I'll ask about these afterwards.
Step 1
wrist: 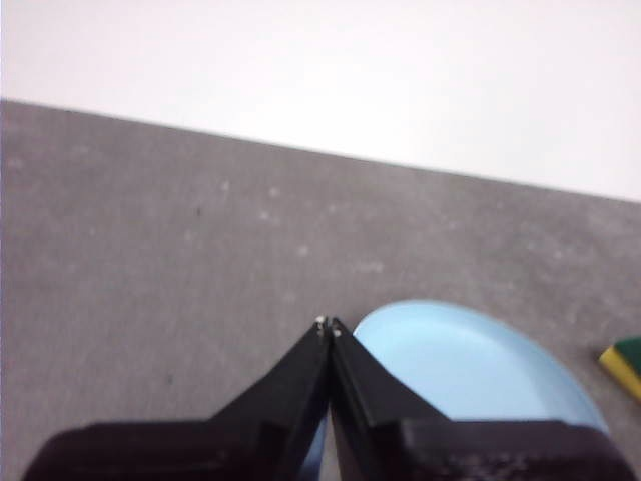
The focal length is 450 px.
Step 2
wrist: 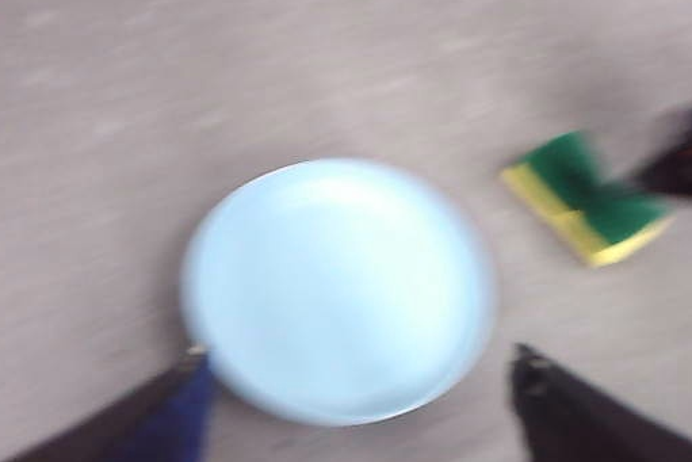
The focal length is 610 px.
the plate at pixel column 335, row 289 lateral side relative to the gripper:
Left.
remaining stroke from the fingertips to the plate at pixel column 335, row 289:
0.28 meters.
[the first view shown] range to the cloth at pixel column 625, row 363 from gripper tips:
0.42 meters.
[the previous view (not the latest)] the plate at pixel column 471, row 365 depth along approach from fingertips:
0.22 meters.
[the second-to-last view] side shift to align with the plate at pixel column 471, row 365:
Right: 0.12 meters.
